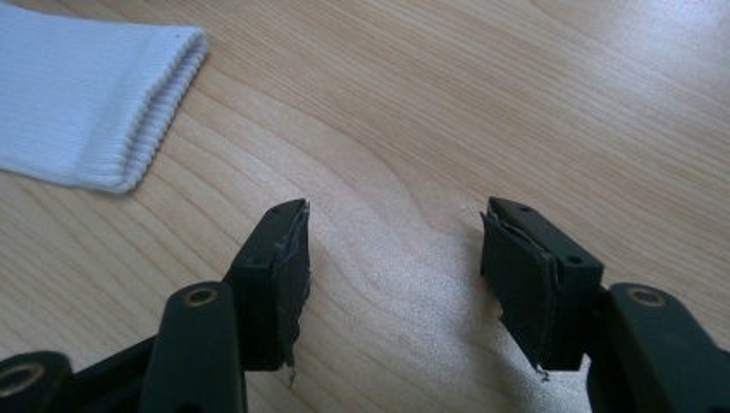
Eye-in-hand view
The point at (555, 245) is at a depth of 7.2 centimeters.
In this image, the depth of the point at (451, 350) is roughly 10.4 centimeters.
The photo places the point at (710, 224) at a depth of 11.3 centimeters.
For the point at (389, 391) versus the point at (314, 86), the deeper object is the point at (314, 86).
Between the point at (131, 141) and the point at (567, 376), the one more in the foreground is the point at (567, 376).
